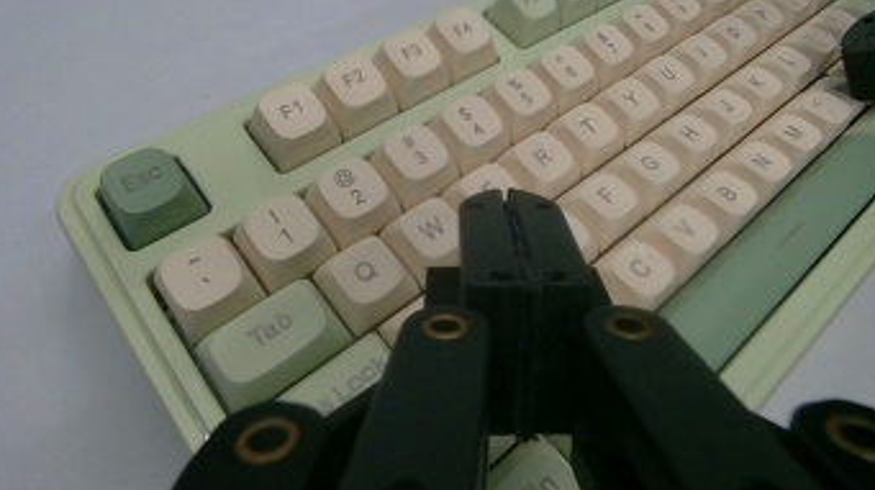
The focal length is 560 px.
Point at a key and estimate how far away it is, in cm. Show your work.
Pixel: (206, 286)
Edges: (182, 250), (227, 319)
Apparent span = √((227 − 182)² + (319 − 250)²) = 82 px
Real span ≈ 1.7 cm
Depth = focal length × real span ÷ apparent span = 560 × 1.7 ÷ 82 = 11.6 cm
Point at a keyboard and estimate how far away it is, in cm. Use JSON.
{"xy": [624, 88], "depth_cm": 16.6}
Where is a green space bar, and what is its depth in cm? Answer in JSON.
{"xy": [719, 306], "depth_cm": 13.1}
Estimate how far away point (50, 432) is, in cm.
12.7
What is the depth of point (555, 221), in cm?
9.0
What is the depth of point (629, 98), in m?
0.164
